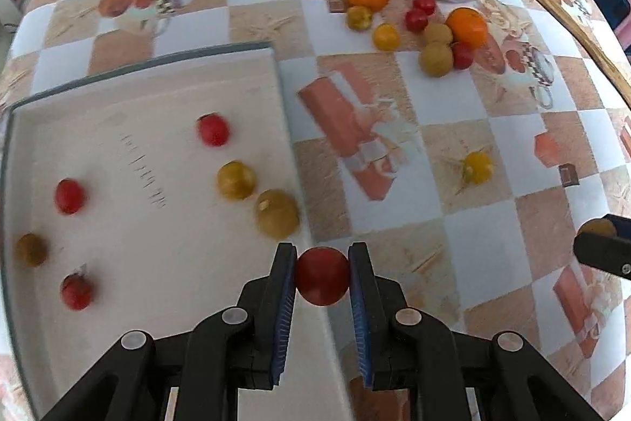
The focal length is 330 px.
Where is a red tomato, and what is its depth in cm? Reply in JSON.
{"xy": [320, 267], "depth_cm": 11.2}
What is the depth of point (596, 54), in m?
0.284
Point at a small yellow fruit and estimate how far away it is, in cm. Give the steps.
Location: (237, 179)
Edge pixels: (216, 180), (256, 180)
Size in pixels = 256 - 216 = 40 px
True size ~ 2.3 cm
Depth = focal length * true size / size in pixels = 330 * 2.3 / 40 = 19.0 cm
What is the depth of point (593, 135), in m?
0.255
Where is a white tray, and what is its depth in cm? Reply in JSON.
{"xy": [165, 267], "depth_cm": 18.0}
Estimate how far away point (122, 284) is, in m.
0.172
